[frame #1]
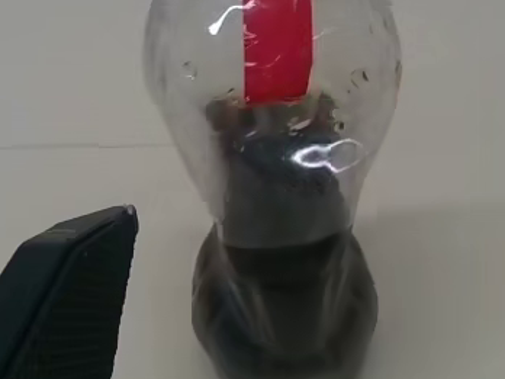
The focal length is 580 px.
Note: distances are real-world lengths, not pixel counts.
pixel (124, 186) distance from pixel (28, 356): 200 millimeters
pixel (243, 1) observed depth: 110 millimeters
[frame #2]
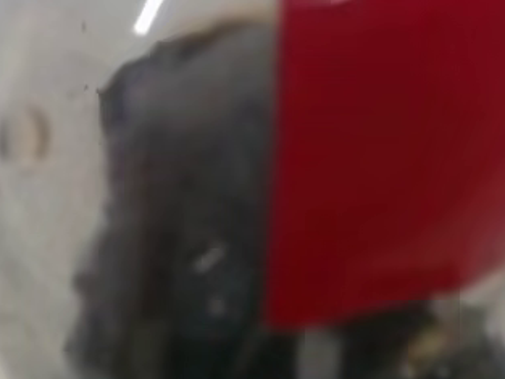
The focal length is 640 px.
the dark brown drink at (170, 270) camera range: 103 millimeters
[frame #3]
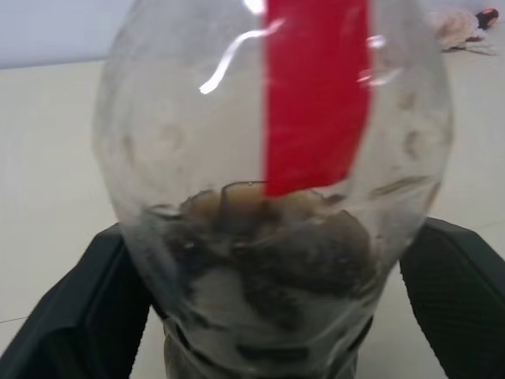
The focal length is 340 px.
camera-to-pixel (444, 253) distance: 75 millimeters
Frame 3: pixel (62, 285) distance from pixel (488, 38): 596 millimeters
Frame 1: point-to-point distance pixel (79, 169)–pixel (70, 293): 209 millimeters
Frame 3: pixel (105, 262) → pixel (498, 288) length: 75 millimeters
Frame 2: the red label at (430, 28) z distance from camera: 141 millimeters
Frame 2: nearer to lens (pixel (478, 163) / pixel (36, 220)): pixel (36, 220)
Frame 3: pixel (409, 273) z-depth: 88 millimeters
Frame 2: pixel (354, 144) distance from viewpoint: 124 millimeters
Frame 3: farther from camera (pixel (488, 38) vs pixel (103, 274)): pixel (488, 38)
